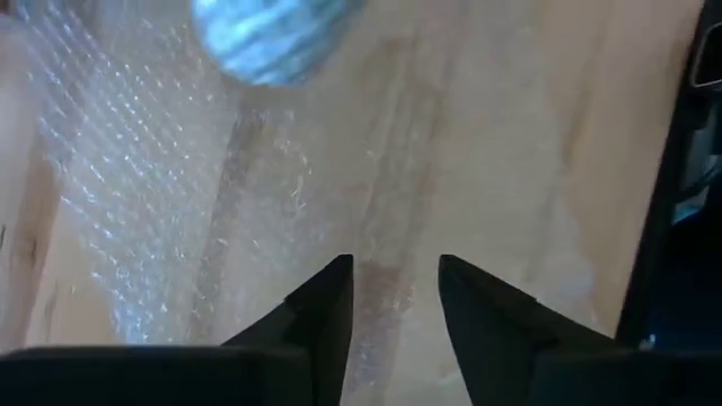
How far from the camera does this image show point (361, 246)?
24.0 centimetres

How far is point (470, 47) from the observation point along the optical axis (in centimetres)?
24.5

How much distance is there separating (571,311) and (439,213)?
0.389 ft

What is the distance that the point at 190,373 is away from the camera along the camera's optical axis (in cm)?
3.5

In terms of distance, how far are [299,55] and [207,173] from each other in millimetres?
95

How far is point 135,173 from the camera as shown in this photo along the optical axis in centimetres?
22.7

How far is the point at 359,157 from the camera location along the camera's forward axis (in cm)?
23.9

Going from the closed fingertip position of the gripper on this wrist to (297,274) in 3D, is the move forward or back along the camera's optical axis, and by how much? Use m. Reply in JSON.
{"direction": "forward", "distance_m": 0.127}

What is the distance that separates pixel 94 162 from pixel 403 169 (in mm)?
194

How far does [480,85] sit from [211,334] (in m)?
0.241

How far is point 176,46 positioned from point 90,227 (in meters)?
0.124

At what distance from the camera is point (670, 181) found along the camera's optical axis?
0.260 metres

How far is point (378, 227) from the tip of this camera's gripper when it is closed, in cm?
13.2

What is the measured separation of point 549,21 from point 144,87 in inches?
10.67

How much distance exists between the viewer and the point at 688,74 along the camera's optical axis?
257 millimetres

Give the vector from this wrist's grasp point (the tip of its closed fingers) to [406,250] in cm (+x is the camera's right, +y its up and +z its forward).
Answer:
(1.8, -1.1, 13.4)

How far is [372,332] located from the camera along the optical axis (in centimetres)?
24.2

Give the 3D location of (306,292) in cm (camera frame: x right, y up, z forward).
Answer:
(-1.2, -1.8, 7.8)

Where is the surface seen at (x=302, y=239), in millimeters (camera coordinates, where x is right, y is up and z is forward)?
(-40, -22, 236)

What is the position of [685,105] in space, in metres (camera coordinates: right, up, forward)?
(0.231, 0.072, 0.259)

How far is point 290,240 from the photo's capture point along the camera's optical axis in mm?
236

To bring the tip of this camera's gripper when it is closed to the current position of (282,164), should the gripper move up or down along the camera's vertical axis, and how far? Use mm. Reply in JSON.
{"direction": "up", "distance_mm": 46}
